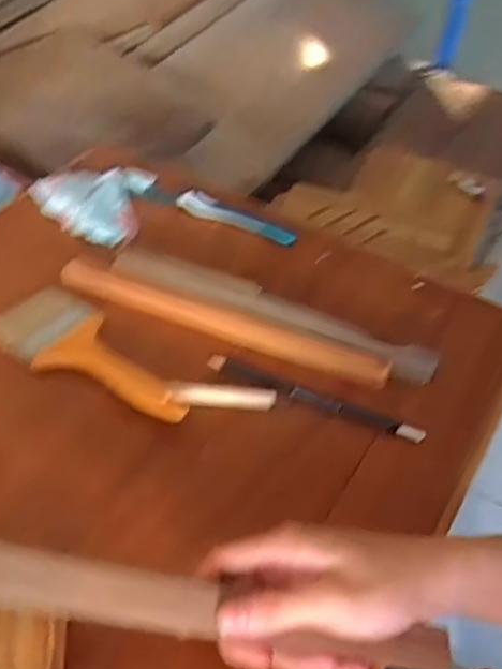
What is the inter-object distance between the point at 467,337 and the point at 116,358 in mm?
286

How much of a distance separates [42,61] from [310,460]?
1.017m

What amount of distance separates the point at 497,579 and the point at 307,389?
213 millimetres

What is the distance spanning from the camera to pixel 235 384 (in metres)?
0.520

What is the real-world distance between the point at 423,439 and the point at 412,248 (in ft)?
1.982

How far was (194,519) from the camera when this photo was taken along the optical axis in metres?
0.446

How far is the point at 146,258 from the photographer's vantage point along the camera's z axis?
1.902 feet

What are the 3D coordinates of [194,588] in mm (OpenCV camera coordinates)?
(-30, 137, 354)

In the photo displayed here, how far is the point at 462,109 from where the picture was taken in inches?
50.85

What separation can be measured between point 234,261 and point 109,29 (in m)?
0.916

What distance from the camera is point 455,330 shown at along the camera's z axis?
0.568 meters

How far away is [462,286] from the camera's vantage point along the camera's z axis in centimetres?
103.7

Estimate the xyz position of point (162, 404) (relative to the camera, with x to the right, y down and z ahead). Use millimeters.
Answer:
(-64, 51, 487)

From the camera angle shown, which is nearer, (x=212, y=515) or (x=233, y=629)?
(x=233, y=629)

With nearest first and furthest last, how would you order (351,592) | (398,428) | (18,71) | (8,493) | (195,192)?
1. (351,592)
2. (8,493)
3. (398,428)
4. (195,192)
5. (18,71)

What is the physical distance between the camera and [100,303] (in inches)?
22.88

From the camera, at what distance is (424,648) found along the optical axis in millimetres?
373

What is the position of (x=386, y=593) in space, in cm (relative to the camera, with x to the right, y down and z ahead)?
(7.2, 13.7, 34.6)

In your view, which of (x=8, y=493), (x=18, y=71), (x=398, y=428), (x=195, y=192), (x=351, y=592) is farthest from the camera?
(x=18, y=71)

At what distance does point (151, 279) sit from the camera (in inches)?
22.81

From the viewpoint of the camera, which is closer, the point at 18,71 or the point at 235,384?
the point at 235,384

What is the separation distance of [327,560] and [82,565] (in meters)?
0.130

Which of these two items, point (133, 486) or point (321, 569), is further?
point (133, 486)
